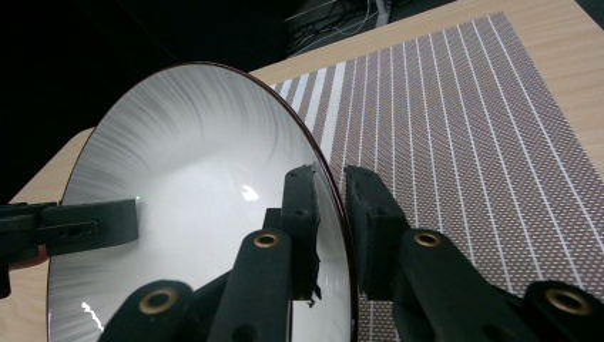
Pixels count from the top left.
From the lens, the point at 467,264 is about 0.062 m away.
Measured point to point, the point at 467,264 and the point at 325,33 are 2.113 m apart.
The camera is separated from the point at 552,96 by 0.199 m.
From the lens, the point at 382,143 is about 0.236 m away.
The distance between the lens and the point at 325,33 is 1.968 m.
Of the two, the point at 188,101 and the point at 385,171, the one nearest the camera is the point at 188,101.
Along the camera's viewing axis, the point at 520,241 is 0.152 m out.
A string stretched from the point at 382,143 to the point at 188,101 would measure 0.143 m.
